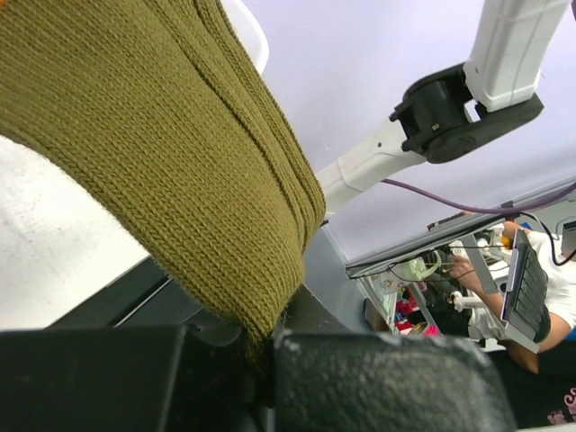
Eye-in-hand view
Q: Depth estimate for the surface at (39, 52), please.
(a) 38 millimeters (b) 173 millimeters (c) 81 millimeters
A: c
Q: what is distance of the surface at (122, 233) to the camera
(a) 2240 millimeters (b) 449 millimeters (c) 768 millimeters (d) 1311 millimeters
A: b
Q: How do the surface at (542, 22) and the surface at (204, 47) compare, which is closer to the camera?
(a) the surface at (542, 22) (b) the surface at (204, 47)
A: b
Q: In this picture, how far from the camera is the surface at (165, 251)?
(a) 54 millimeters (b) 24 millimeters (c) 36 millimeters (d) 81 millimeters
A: d
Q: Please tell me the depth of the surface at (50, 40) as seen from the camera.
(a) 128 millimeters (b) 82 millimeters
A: b
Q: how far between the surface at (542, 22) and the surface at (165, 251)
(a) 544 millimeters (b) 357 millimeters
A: b
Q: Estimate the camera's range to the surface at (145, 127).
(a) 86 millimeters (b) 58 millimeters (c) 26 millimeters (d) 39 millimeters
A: a
